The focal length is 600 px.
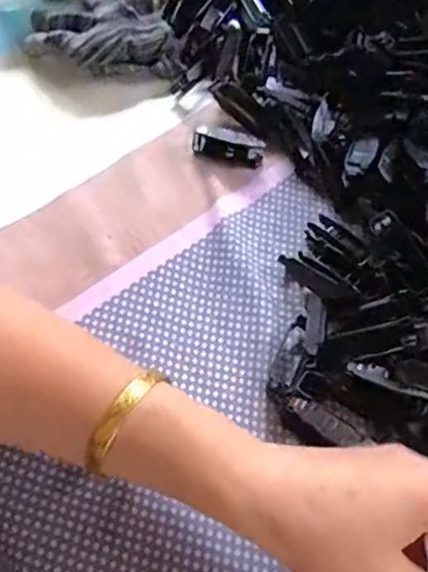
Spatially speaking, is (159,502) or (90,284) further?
(90,284)

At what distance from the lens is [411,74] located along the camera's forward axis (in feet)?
1.328

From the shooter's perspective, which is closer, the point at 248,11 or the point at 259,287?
the point at 259,287

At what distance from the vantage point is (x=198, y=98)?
445 millimetres

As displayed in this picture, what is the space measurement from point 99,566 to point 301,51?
369 millimetres

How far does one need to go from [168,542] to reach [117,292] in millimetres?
144

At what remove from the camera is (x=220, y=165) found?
16.43 inches

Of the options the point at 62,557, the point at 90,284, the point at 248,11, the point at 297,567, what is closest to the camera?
the point at 297,567

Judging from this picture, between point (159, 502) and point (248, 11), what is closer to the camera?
point (159, 502)

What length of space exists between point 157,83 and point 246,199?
122mm

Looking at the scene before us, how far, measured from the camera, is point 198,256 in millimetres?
377

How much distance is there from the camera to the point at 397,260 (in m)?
0.345

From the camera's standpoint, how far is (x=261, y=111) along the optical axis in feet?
1.429

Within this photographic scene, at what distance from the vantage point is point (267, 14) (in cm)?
46.7

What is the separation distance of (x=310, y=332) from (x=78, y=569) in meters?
0.172

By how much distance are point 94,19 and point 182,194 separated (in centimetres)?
16.4

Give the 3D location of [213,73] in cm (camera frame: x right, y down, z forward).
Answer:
(0.0, -15.4, 44.8)

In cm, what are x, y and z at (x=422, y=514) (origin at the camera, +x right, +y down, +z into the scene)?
(8.2, 9.0, 23.3)

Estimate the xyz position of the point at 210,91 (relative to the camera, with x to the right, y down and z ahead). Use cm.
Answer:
(-0.3, -14.0, 44.4)

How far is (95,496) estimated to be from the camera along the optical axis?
0.976ft

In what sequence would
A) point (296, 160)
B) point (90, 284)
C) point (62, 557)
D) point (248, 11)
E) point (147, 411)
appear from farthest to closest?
1. point (248, 11)
2. point (296, 160)
3. point (90, 284)
4. point (62, 557)
5. point (147, 411)

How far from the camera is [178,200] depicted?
1.302 ft

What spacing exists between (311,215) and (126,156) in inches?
5.21
